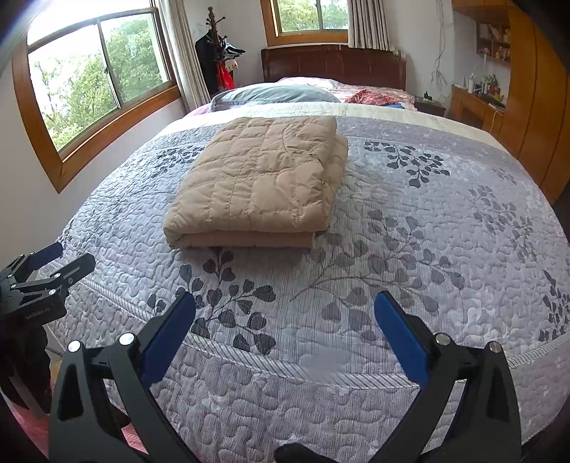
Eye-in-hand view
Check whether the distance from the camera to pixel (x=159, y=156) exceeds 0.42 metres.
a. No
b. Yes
b
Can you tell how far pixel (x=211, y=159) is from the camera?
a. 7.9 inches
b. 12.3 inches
b
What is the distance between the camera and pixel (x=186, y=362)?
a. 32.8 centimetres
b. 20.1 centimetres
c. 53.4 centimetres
b
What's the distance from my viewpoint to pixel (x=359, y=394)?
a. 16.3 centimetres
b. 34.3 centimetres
a
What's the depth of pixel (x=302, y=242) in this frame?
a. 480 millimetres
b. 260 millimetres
b
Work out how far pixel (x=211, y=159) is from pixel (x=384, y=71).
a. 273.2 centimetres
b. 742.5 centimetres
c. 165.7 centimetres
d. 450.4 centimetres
a
